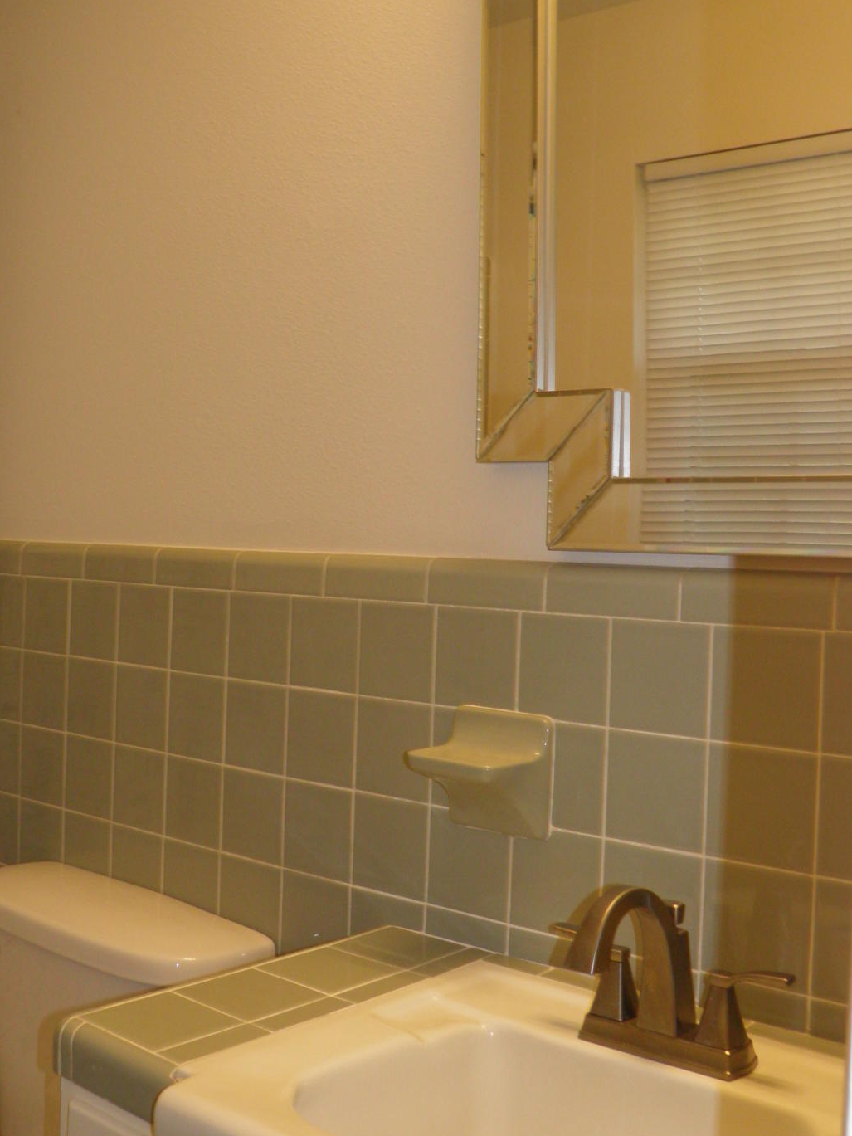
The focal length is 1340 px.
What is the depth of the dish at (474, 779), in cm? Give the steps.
Opposite edges: (403, 756), (553, 755)
Real size ≈ 15.6 cm
Apparent size = √((553 − 403)² + (756 − 755)²) = 150 px
Distance from the camera = focal length × real size / apparent size = 1340 × 15.6 / 150 = 139.4 cm
